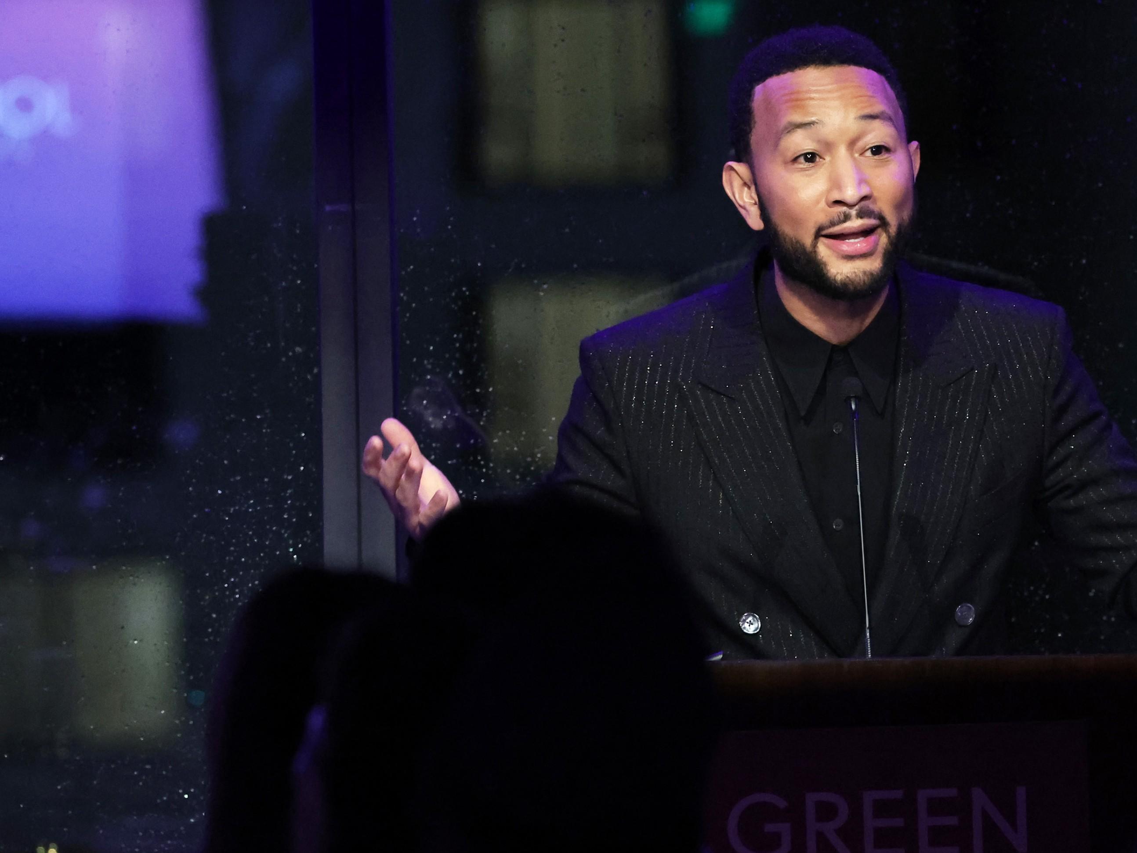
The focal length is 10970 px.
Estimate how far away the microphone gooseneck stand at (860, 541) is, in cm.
909.9
